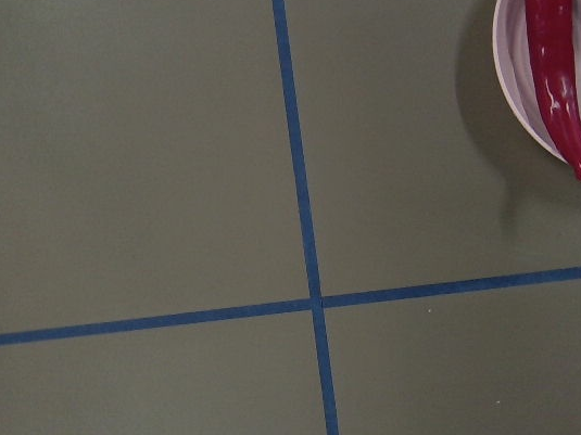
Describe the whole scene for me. The photo looks down on a plain grayish-brown surface, with dark blue lines crossing near the lower middle. In the upper right corner, partly out of view, is a pale pink round dish with a glossy red chili on it. The rest of the surface is empty, and the lighting is dim.
Less than 99cm from the camera: is that where the spot at pixel column 426, row 388 is? True or false? True.
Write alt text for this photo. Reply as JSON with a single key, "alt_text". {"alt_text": "A shiny red chili on a pale pink dish at the upper right of a grayish-brown surface crossed by dark blue lines."}
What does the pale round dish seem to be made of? It seems to be made of smooth plastic or a similar hard material.
